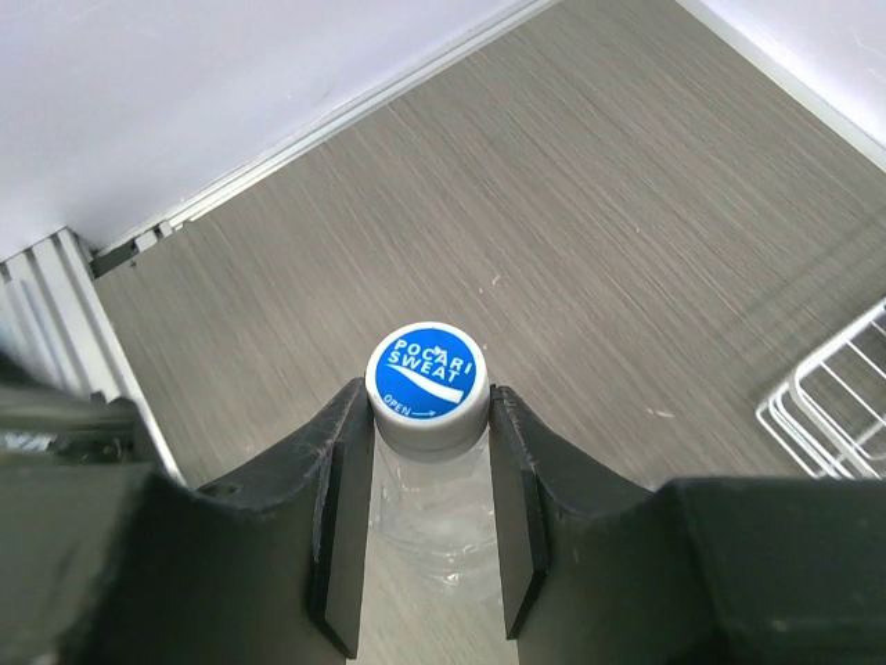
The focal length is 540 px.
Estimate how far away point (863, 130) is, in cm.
53.1
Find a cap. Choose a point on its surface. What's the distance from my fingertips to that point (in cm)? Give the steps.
Where the fingertips would meet: at (434, 397), depth ~ 14.9 cm
Cap: at (425, 370), depth ~ 12.6 cm
Ahead = object depth - fingertip depth = 12.6 - 14.9 = -2.3 cm
Right of the fingertips ~ -0.2 cm
Down from the fingertips ~ -0.9 cm
Distance = sqrt(ahead**2 + right**2 + down**2) = sqrt((-2.3)**2 + (-0.2)**2 + (-0.9)**2) = 2.5 cm
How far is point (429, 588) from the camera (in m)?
0.430
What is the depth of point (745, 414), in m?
0.452
